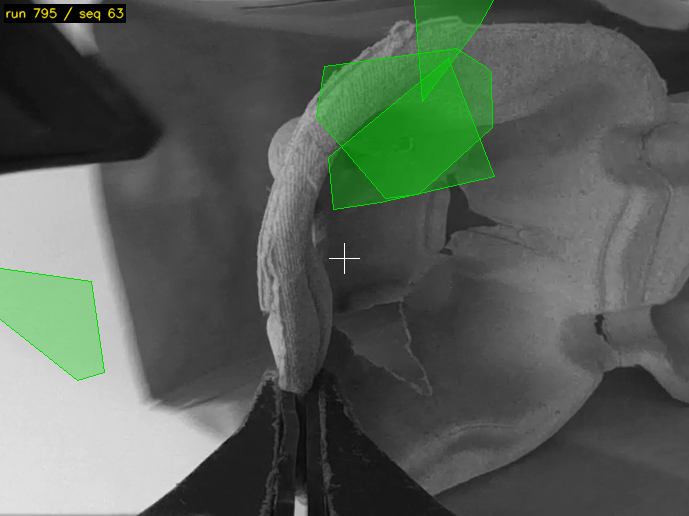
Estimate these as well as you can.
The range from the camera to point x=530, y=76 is 137 millimetres.
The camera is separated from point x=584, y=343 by 183 millimetres.
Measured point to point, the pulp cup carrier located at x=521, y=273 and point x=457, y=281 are 16 millimetres apart.
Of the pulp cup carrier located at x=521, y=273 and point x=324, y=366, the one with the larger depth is the pulp cup carrier located at x=521, y=273.
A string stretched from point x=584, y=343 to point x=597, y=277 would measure 20 millimetres.
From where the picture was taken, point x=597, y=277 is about 172 millimetres away.
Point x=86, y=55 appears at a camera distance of 195 millimetres.
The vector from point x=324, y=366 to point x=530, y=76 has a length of 69 millimetres.
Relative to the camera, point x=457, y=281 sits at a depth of 183 millimetres.
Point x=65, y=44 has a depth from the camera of 189 millimetres.
